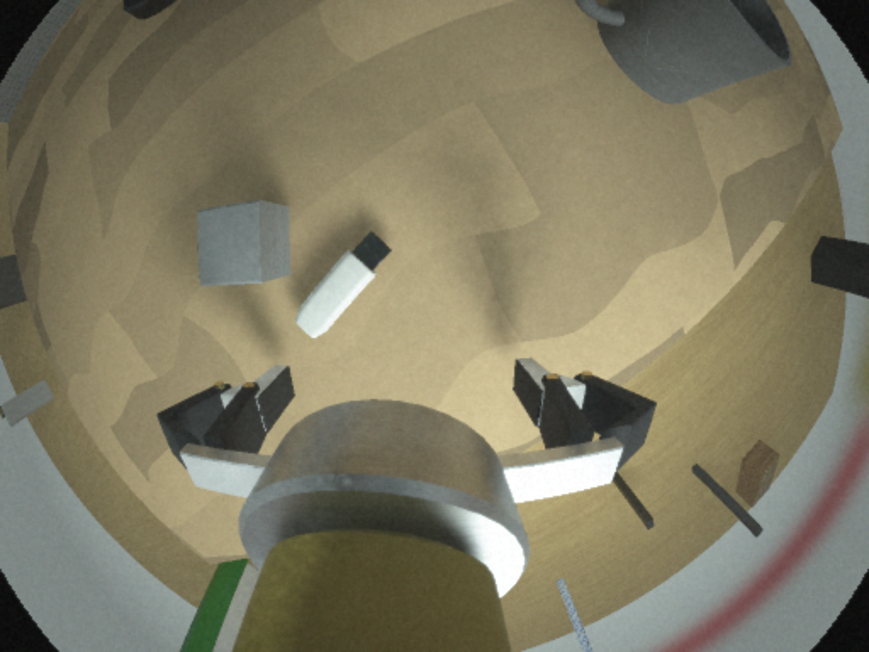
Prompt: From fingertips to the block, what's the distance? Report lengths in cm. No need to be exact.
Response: 9

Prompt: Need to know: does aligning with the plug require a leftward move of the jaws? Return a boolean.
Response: True

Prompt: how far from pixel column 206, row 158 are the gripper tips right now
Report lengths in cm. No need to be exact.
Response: 15

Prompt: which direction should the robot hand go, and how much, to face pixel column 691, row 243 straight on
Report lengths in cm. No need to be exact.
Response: 17 right; 7 up

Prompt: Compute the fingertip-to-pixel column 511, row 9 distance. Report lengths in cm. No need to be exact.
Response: 20

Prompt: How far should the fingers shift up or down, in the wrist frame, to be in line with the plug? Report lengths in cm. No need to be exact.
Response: 4 up

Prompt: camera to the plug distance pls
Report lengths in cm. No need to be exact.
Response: 12

